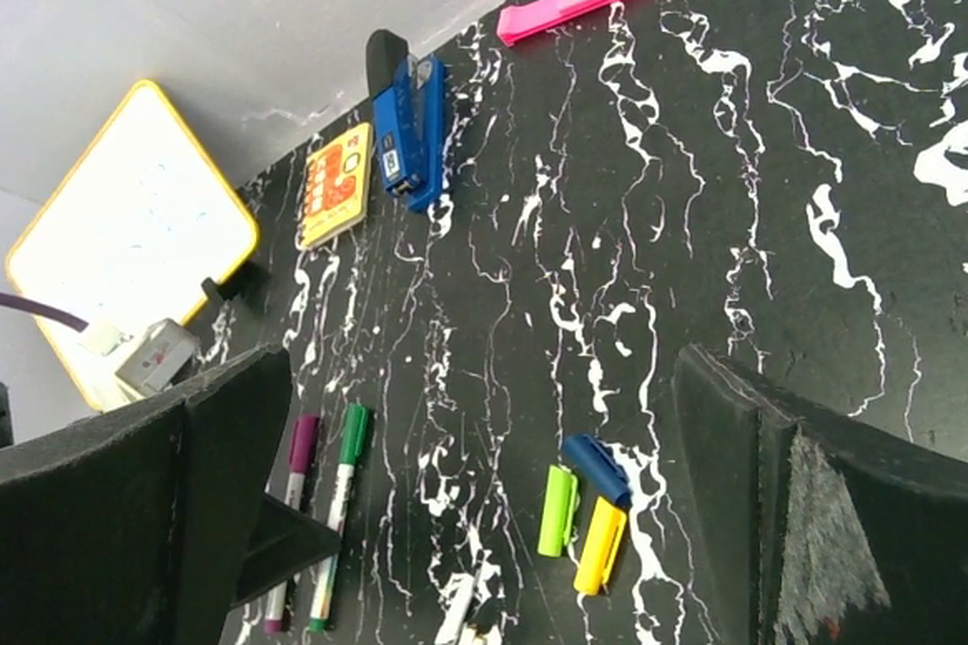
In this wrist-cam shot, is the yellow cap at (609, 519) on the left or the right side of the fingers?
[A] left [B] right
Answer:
[B] right
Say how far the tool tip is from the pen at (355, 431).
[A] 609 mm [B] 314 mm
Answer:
[B] 314 mm
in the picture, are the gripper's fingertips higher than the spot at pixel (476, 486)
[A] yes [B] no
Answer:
[A] yes
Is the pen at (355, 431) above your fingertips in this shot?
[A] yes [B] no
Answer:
[B] no
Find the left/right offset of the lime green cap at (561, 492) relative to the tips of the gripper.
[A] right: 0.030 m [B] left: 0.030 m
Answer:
[A] right: 0.030 m
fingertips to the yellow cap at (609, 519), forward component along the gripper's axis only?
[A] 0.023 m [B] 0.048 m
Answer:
[A] 0.023 m
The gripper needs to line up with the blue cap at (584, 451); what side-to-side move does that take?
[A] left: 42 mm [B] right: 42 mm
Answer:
[B] right: 42 mm
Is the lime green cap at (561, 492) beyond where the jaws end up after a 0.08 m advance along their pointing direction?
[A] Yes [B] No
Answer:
[B] No
